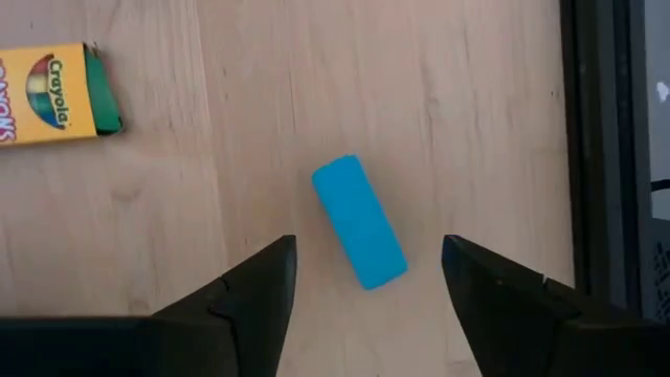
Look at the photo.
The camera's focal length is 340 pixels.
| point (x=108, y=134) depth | 6 in. |
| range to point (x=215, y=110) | 6 in. |
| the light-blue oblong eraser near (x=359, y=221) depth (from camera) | 6 in. |
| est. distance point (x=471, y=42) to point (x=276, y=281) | 5 in. |
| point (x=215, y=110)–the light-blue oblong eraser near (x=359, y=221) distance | 3 in. |
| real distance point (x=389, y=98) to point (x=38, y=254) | 7 in. |
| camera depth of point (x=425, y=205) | 6 in. |
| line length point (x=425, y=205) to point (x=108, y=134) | 6 in. |
